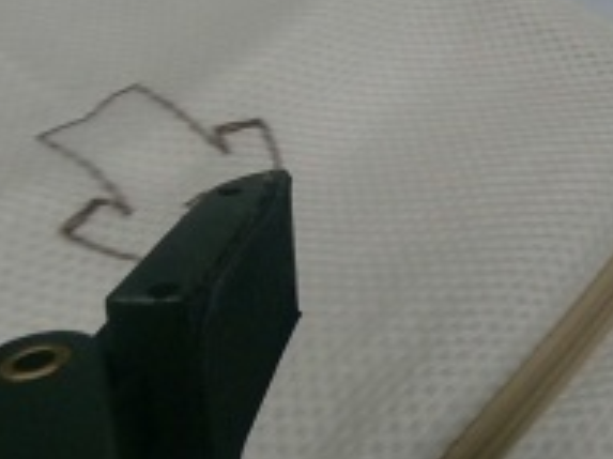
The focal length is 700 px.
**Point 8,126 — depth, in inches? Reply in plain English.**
The range from the camera to point 8,126 is 8.8 in.

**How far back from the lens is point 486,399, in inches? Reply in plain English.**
Point 486,399 has a depth from the camera of 6.5 in.

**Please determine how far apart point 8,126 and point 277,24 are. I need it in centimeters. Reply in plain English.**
The straight-line distance between point 8,126 and point 277,24 is 9.1 cm.

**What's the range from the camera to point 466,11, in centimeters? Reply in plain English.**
Point 466,11 sits 25.3 cm from the camera.

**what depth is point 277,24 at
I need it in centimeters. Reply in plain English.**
Point 277,24 is at a depth of 25.1 cm.

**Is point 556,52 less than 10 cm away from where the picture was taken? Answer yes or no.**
No

